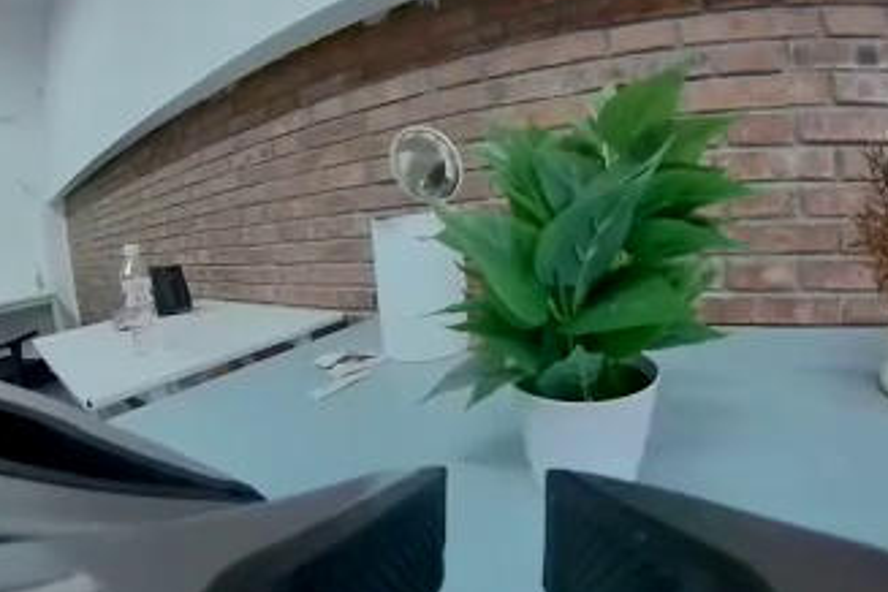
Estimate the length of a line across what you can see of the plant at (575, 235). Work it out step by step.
Actual size ≈ 15.5 cm
Edge pixels: (440, 234), (725, 238)
Apparent size = sqrt((725 - 440)^2 + (238 - 234)^2) = 285 px
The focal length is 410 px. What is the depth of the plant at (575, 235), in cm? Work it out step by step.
Distance from the camera = focal length * actual size / apparent size = 410 * 15.5 / 285 = 22.3 cm
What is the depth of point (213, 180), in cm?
115.0
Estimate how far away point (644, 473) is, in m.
0.291
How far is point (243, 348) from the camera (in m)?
0.717
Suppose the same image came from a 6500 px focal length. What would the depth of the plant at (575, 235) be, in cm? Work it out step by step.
Distance from the camera = focal length * actual size / apparent size = 6500 * 15.5 / 285 = 353.5 cm
